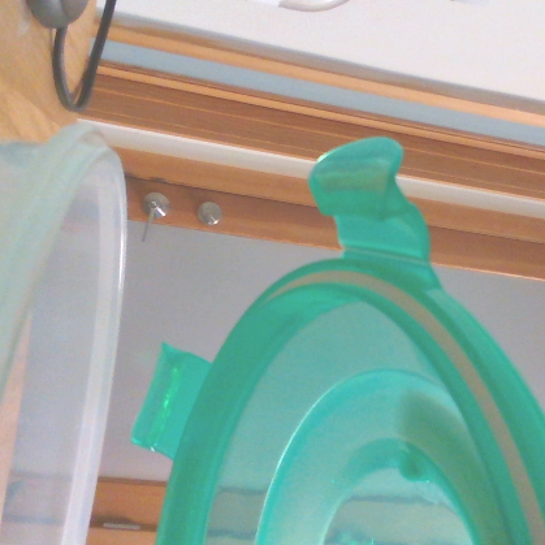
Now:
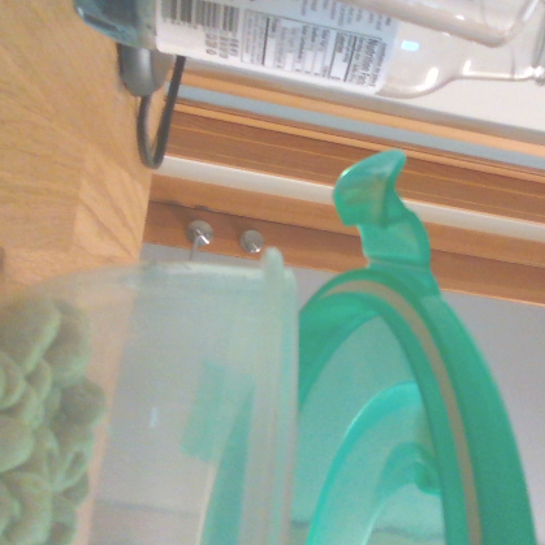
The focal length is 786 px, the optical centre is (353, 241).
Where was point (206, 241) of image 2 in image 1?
[162, 213]
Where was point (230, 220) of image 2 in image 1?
[187, 192]
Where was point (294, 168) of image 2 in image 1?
[251, 137]
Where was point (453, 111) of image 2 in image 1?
[402, 69]
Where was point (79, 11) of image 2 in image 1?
out of view
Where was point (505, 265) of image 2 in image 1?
[465, 235]
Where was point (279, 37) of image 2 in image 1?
out of view
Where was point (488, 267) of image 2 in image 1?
[448, 237]
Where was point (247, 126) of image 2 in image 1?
[202, 95]
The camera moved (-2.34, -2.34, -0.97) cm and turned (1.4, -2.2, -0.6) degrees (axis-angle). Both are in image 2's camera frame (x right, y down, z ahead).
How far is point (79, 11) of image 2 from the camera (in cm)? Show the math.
Same point in image 1: out of view, so can't triangulate
Depth by eye ≈ 28.9 cm
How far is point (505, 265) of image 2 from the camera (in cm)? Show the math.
Same point in image 1: (465, 235)
Lens distortion: small
Without the rotation = (465, 235) rotated by (-1.4, 2.2, 0.6) degrees = (496, 256)
Disparity in x = 496 - 505 = -9 px, too small to triangulate
Depth by eye ≈ 199.6 cm
